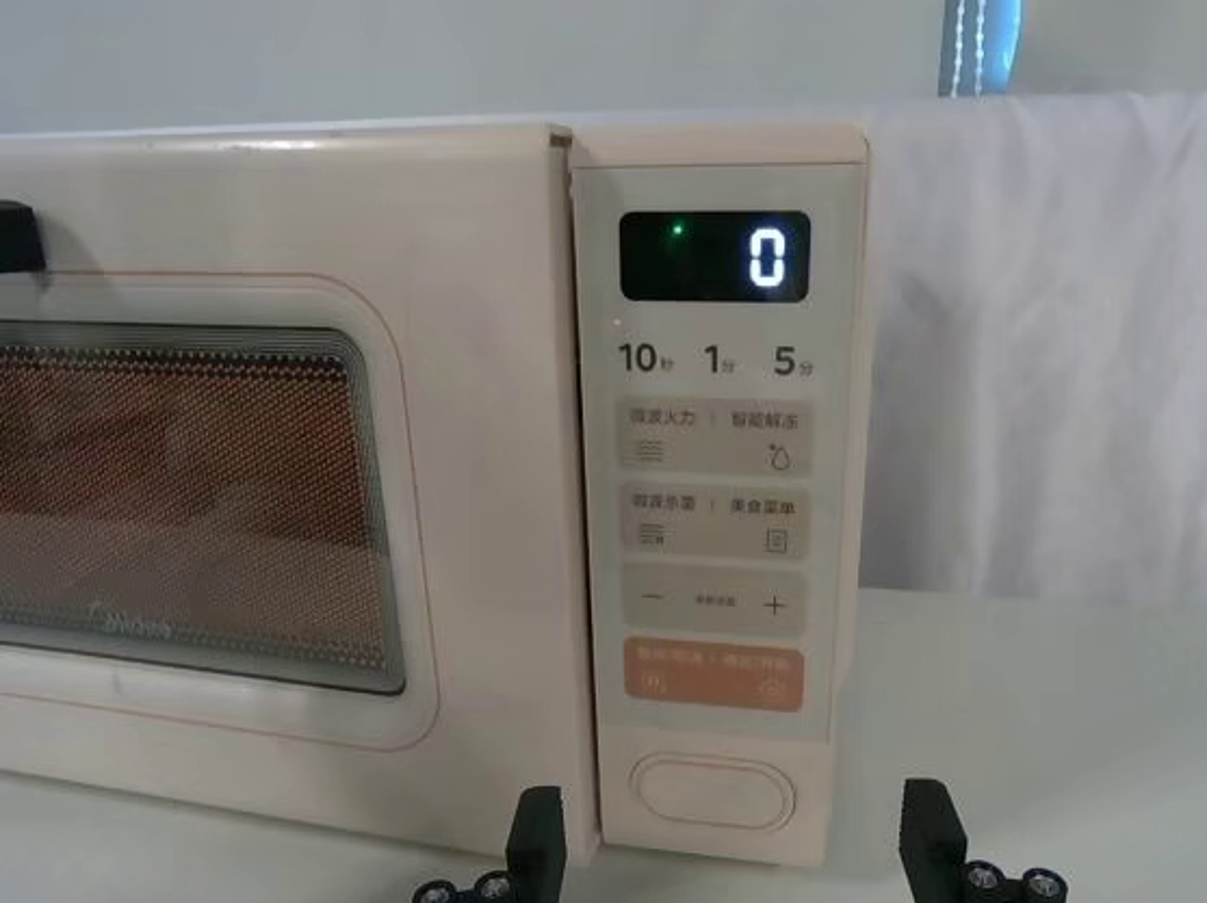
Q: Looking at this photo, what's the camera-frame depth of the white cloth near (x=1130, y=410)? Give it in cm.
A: 57.1 centimeters
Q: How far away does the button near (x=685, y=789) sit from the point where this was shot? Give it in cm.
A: 29.5 centimeters
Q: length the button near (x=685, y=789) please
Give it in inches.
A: 2.2 inches
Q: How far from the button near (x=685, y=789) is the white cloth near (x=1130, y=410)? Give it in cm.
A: 43.9 centimeters
